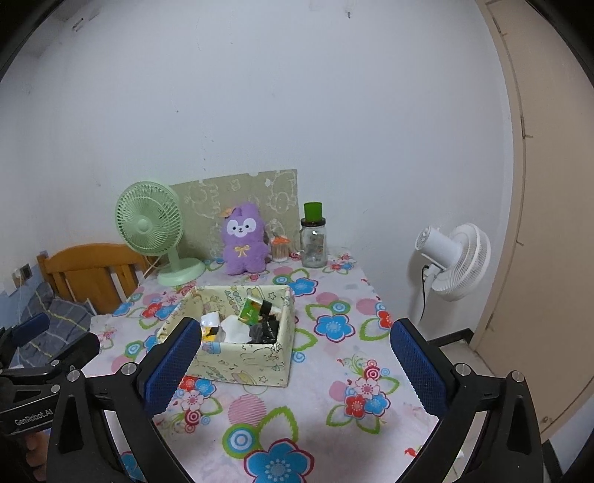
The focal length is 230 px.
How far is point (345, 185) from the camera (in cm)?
71.3
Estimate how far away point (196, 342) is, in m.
0.10
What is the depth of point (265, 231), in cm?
74.6
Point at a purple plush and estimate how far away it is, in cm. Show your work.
Pixel: (246, 250)
Endpoints: (222, 240), (263, 237)
Size in pixels = sqrt((263 - 222)^2 + (240 - 237)^2) = 41 px
Actual size: about 12.4 cm
Distance = focal length * actual size / size in pixels = 230 * 12.4 / 41 = 69.6 cm
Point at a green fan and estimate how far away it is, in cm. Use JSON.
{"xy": [149, 223], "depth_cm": 49.1}
